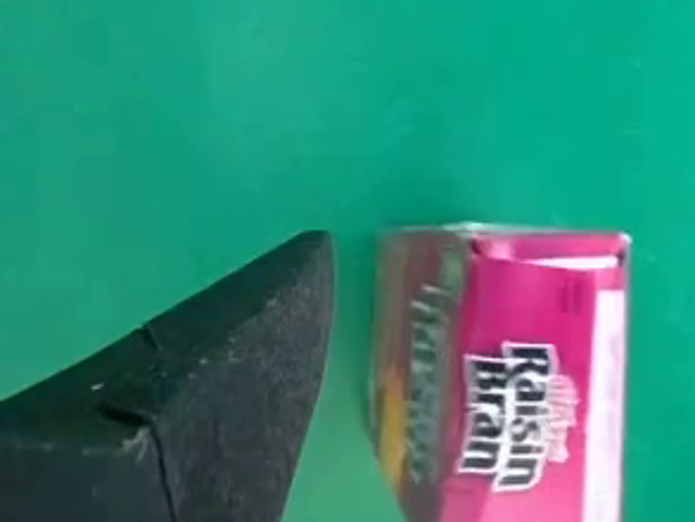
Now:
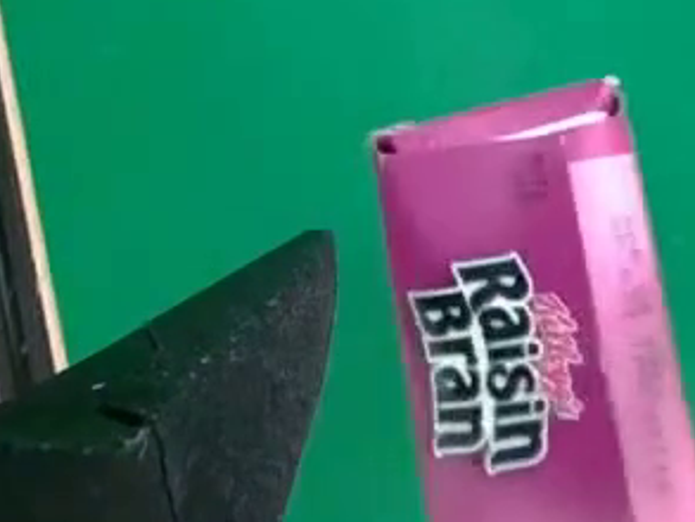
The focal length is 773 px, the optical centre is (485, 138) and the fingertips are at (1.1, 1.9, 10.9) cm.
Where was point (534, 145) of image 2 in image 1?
[578, 275]
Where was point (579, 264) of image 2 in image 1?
[588, 361]
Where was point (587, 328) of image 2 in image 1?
[582, 403]
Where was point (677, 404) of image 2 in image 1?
[617, 463]
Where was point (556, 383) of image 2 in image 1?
[555, 436]
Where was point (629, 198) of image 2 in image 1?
[620, 322]
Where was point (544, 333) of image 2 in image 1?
[555, 401]
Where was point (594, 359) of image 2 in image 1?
[582, 425]
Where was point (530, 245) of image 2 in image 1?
[560, 342]
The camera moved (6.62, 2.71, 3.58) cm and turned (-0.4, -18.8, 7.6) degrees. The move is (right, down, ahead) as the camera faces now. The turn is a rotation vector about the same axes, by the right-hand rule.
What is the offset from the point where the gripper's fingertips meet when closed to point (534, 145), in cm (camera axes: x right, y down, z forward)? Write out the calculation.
Match in image 1: (578, 275)
Lens distortion: small
With the camera's turn undone = (578, 275) rotated by (0.4, 18.8, -7.6) degrees = (875, 251)
Shift in x = 875 − 534 = 341 px
Pixels from centre = 875 − 485 = 390 px
Depth = (focal length × move right − pixels from centre × move ahead) ÷ shift = (773 × 6.62 − 390 × 3.58) ÷ 341 = (5117.26 − 1396.2) ÷ 341 = 3721.06 ÷ 341 = 10.9 cm
Right of the camera = (x − centre x) × depth ÷ focal length = (534 − 485) × 10.9 ÷ 773 = 0.7 cm
Down from the camera = (y − centre y) × depth ÷ focal length = (145 − 138) × 10.9 ÷ 773 = 0.1 cm
Offset = (right, down, depth) − fingertips = (0.7, 0.1, 10.9) − (1.1, 1.9, 10.9) = (-0.4, -1.8, 0.0) cm
Would the fingertips close on that exact spot? maybe
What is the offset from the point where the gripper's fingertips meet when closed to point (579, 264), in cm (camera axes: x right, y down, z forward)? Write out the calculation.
Match in image 1: (588, 361)
Lens distortion: small
With the camera's turn undone = (588, 361) rotated by (0.4, 18.8, -7.6) degrees = (901, 345)
Shift in x = 901 − 579 = 322 px
Pixels from centre = 901 − 485 = 416 px
Depth = (focal length × move right − pixels from centre × move ahead) ÷ shift = (773 × 6.62 − 416 × 3.58) ÷ 322 = (5117.26 − 1489.28) ÷ 322 = 3627.98 ÷ 322 = 11.3 cm
Right of the camera = (x − centre x) × depth ÷ focal length = (579 − 485) × 11.3 ÷ 773 = 1.4 cm
Down from the camera = (y − centre y) × depth ÷ focal length = (264 − 138) × 11.3 ÷ 773 = 1.8 cm
Offset = (right, down, depth) − fingertips = (1.4, 1.8, 11.3) − (1.1, 1.9, 10.9) = (0.3, -0.1, 0.4) cm
Would the fingertips close on that exact spot? yes
